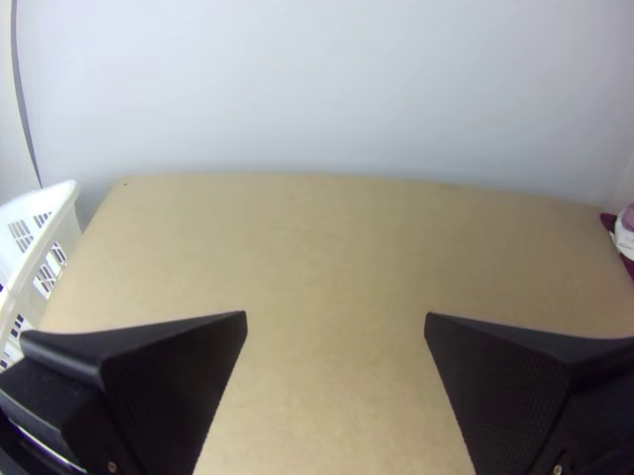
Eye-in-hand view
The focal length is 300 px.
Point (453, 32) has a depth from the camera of 42 cm.
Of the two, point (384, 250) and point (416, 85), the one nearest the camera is point (384, 250).
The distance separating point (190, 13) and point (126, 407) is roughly 56 cm.
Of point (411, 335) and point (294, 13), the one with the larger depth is point (294, 13).
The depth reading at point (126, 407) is 4 cm.
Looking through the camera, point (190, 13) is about 38 cm away.
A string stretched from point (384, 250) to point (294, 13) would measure 40 cm.
